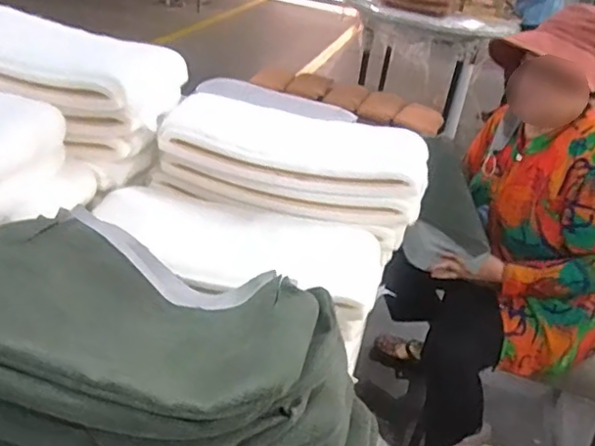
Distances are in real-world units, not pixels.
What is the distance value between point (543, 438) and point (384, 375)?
0.525m

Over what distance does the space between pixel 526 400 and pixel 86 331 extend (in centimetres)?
175.4

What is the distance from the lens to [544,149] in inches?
56.20

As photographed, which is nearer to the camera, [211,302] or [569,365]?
[211,302]

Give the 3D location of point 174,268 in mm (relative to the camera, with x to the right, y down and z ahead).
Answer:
(-181, 67, 875)

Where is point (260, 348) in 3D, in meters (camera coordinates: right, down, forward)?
(-0.038, 0.130, 0.612)

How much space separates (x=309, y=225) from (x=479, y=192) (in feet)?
2.310

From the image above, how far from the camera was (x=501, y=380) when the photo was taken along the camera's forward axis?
2.143 m

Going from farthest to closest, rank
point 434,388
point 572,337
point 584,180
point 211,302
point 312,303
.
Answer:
point 434,388 → point 572,337 → point 584,180 → point 211,302 → point 312,303

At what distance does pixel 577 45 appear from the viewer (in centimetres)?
133.1

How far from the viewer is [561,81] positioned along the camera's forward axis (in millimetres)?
1375

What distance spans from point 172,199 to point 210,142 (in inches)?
5.26

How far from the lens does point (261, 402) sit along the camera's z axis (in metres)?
0.539

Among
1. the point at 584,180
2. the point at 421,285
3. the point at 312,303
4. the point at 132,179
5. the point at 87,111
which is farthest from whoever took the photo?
the point at 421,285

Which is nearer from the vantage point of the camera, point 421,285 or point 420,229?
point 420,229

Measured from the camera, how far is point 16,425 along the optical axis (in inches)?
22.66

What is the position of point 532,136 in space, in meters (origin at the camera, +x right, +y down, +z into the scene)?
(0.570, -0.210, 1.440)

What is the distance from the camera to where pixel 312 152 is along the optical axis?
1.010 meters

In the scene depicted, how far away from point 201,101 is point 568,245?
877 mm

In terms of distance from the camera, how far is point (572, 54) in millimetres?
1342

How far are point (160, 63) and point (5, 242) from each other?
446mm

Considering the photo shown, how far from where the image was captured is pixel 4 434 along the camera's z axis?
1.898 ft

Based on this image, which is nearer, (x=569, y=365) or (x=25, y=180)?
(x=25, y=180)
